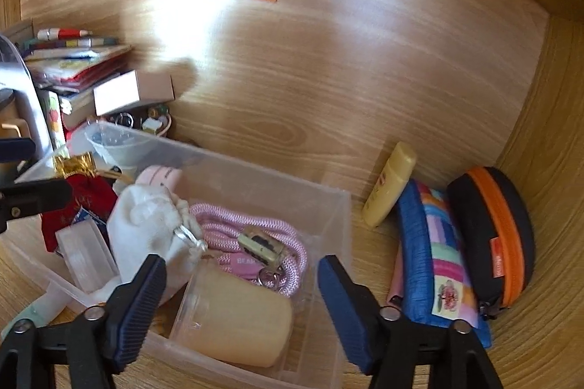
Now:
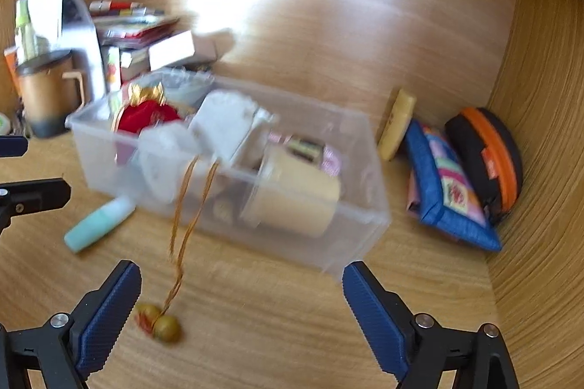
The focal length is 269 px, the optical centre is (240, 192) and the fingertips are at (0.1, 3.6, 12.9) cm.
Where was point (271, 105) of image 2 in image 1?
[227, 176]
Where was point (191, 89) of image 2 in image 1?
[137, 143]
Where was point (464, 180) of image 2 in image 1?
[461, 274]
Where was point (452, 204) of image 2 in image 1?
[442, 311]
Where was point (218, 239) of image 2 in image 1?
[148, 353]
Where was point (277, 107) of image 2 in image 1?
[234, 180]
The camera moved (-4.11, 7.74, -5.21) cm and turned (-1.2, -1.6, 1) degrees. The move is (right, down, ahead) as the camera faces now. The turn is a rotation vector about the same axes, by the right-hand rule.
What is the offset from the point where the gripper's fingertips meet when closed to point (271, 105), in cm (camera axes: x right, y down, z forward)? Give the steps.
Match in image 1: (227, 176)
Lens distortion: small
Without the rotation = (227, 176) rotated by (1.2, 1.6, -1) degrees = (234, 171)
Disparity in y = 171 − 105 = 66 px
Pixels from centre = 171 − 192 = -21 px
Depth = (focal length × move down − pixels from centre × move ahead) ÷ disparity = (269 × 7.74 − (-21) × (-5.21)) ÷ 66 = (2082.06 − 109.41) ÷ 66 = 1972.65 ÷ 66 = 29.9 cm
Right of the camera ≈ 3.6 cm
Down from the camera ≈ -10.2 cm
From the fingertips = (right, down, depth) − fingertips = (3.6, -10.2, 29.9) − (0.1, 3.6, 12.9) = (3.5, -13.8, 17.0) cm
Between the fingers? no
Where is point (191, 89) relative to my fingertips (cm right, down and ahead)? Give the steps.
Match in image 1: (137, 143)
Lens distortion: too large to triangulate
Estimated depth ≈ 31.0 cm
Right of the camera ≈ -6.0 cm
Down from the camera ≈ -12.8 cm
From the fingertips = (right, down, depth) − fingertips = (-6.0, -12.8, 31.0) − (0.1, 3.6, 12.9) = (-6.1, -16.4, 18.1) cm
Between the fingers? no
